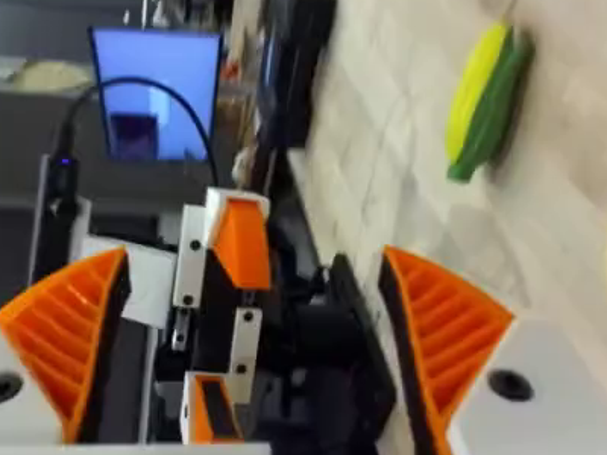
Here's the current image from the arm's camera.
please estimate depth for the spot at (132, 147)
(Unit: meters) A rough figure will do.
1.9

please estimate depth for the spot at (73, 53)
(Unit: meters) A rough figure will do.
4.8

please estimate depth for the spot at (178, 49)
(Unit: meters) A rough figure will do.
1.6

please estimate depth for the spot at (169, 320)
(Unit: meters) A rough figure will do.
0.4

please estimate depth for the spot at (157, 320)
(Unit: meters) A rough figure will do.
0.4

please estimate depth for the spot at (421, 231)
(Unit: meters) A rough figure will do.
0.5

